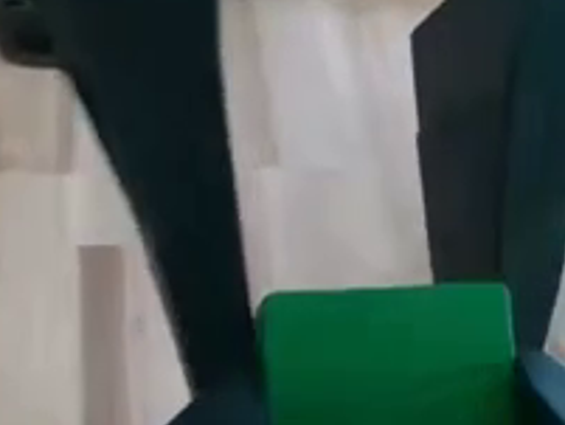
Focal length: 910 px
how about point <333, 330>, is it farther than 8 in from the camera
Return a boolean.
False
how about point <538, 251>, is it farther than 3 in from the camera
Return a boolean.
True
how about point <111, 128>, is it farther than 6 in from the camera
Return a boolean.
False
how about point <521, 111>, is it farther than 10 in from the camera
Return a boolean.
False
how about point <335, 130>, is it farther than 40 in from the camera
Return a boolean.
False
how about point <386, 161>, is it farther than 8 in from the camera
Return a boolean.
True
